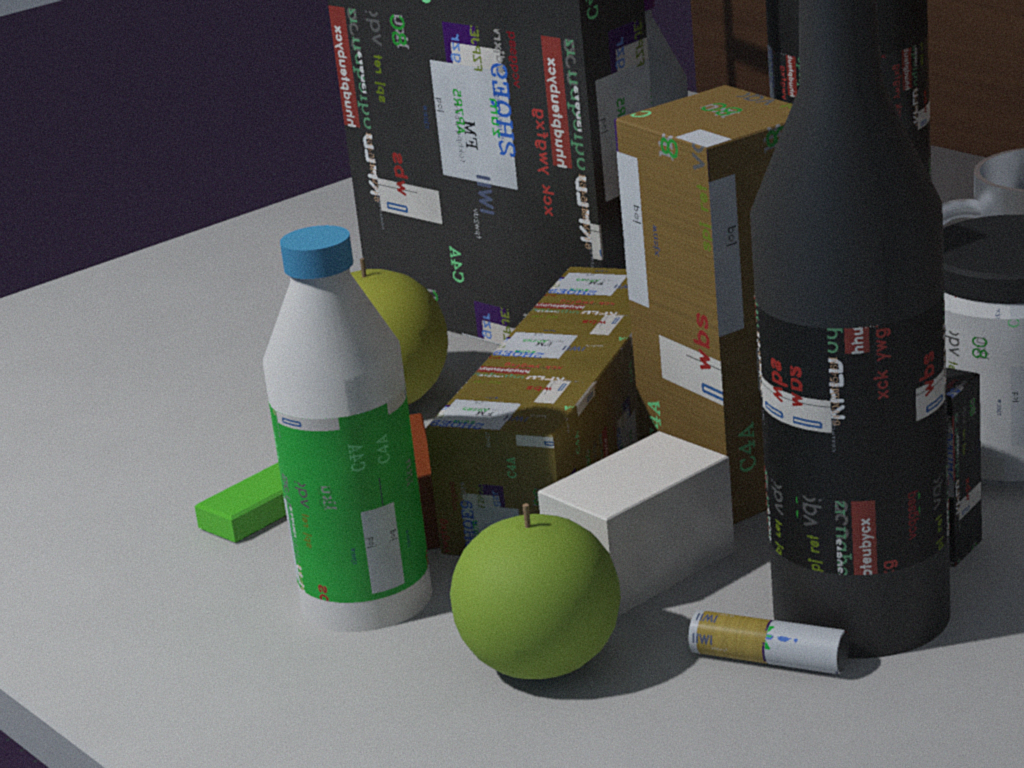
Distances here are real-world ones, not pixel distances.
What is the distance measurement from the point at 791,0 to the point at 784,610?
39.0 centimetres

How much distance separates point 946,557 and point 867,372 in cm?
10.6

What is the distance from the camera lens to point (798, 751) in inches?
33.66

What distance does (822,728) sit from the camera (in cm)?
86.8

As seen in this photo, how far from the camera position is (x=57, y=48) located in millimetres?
5336

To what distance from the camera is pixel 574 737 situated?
880 mm

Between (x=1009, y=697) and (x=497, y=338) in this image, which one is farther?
(x=497, y=338)

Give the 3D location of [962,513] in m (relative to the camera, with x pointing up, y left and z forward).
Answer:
(-0.057, -0.200, 0.969)

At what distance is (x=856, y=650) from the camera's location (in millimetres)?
911

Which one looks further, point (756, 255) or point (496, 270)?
point (496, 270)

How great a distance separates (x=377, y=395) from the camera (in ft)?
3.068

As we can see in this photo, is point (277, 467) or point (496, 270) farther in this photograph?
point (496, 270)

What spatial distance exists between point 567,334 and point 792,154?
26.2 centimetres

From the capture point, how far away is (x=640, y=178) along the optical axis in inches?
39.50

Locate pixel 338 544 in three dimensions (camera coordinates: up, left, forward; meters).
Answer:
(-0.070, 0.076, 0.956)

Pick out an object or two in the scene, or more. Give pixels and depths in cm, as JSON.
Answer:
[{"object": "bottle", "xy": [344, 443], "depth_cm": 93.6}, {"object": "block", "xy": [244, 506], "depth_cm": 106.6}]

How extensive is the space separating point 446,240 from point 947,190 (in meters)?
0.363

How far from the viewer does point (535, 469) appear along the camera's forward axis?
0.993 meters
